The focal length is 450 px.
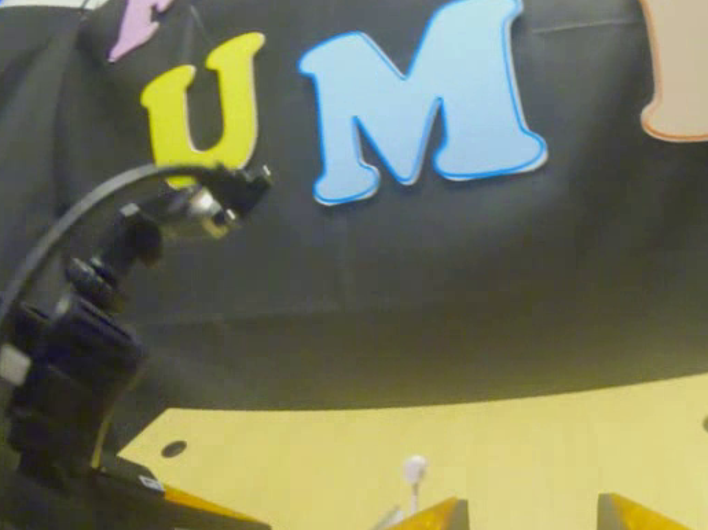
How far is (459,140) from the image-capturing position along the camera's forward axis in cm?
53.1

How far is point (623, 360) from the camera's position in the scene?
50.7 centimetres

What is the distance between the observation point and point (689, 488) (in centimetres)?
28.0

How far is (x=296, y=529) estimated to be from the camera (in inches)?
16.06

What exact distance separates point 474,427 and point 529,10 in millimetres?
609

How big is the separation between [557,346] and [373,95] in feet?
1.493

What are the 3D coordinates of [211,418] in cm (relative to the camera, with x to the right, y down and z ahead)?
(-29.3, 30.1, 79.3)

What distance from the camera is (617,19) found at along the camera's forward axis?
0.411 metres

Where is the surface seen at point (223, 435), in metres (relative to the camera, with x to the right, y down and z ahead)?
(-0.243, 0.303, 0.702)

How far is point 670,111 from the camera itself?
41.1 cm

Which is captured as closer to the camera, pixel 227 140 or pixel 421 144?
pixel 421 144

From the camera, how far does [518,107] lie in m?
0.487

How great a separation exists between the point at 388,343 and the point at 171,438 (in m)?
0.477

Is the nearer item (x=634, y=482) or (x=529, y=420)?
(x=634, y=482)

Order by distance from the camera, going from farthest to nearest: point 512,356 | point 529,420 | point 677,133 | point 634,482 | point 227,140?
point 227,140
point 512,356
point 529,420
point 677,133
point 634,482

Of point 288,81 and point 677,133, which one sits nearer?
point 677,133

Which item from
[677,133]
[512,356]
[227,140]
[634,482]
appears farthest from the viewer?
[227,140]

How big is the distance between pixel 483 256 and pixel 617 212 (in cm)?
17.9

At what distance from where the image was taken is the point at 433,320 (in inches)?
23.76

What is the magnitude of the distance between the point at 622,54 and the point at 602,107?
0.086m

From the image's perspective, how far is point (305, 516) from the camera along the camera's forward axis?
1.406ft

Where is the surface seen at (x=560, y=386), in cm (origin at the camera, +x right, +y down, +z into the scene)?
(27.7, 18.6, 54.8)

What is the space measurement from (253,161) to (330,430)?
469mm
